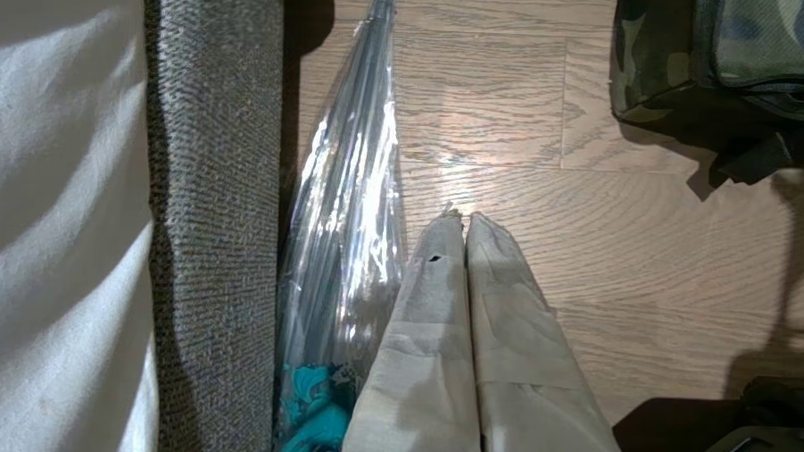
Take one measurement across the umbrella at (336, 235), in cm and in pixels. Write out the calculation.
Physical size ≈ 10.4 cm
Edges: (290, 226), (400, 249)
Apparent size = √((400 - 290)² + (249 - 226)²) = 112 px
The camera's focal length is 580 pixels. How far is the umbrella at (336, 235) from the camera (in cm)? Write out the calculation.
Distance = focal length · physical size / apparent size = 580 · 10.4 / 112 = 53.9 cm
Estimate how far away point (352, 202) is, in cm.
54.1
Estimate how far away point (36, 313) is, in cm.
18.2
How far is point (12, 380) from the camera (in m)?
0.174
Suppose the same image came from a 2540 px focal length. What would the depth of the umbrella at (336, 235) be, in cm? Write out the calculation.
Distance = focal length · physical size / apparent size = 2540 · 10.4 / 112 = 235.9 cm
